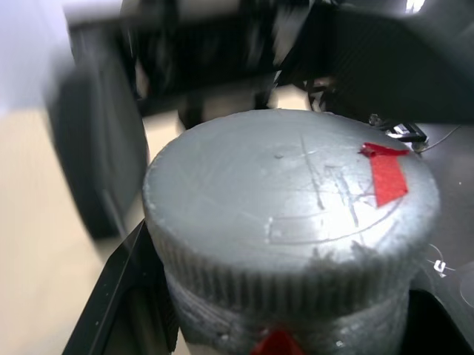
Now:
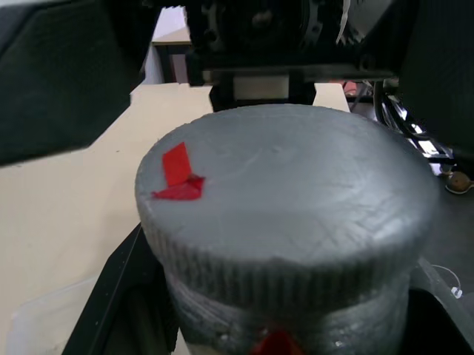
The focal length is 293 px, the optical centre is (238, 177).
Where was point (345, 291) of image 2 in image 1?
on the gripper
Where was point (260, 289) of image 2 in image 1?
on the gripper
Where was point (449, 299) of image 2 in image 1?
on the gripper
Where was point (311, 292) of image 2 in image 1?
on the gripper
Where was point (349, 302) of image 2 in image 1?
on the gripper
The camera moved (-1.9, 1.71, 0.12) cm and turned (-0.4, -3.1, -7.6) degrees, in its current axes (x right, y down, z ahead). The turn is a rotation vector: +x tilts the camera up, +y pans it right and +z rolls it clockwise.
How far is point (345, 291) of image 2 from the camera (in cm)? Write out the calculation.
Match in image 1: it moves with the camera, so can't triangulate
Estimated depth ≈ 4.9 cm
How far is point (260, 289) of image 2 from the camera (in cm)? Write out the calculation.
Match in image 1: it moves with the camera, so can't triangulate
Estimated depth ≈ 4.9 cm
